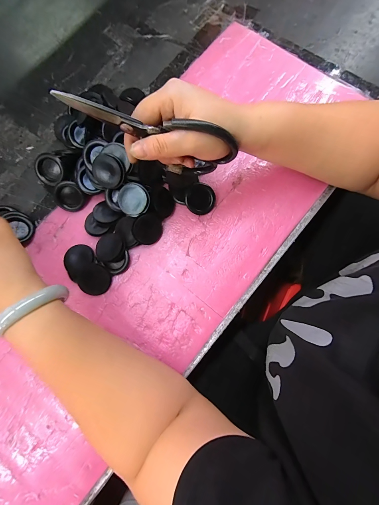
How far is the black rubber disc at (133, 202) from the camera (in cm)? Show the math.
Edges: (133, 182), (133, 217)
Physical size ≈ 4.5 cm
Size in the image = 217 − 182 = 35 px
Focal length ≈ 240 px
Distance from the camera = focal length × physical size ÷ size in the image = 240 × 4.5 ÷ 35 = 30.9 cm
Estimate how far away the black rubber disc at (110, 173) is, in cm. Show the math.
Edges: (108, 154), (108, 189)
Physical size ≈ 4.4 cm
Size in the image = 189 − 154 = 35 px
Distance from the camera = focal length × physical size ÷ size in the image = 240 × 4.4 ÷ 35 = 30.2 cm
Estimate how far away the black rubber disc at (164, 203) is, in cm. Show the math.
Edges: (162, 186), (162, 219)
Physical size ≈ 4.5 cm
Size in the image = 219 − 186 = 33 px
Distance from the camera = focal length × physical size ÷ size in the image = 240 × 4.5 ÷ 33 = 32.7 cm
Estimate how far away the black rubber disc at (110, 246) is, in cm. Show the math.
Edges: (110, 232), (110, 263)
Physical size ≈ 4.1 cm
Size in the image = 263 − 232 = 31 px
Distance from the camera = focal length × physical size ÷ size in the image = 240 × 4.1 ÷ 31 = 31.7 cm
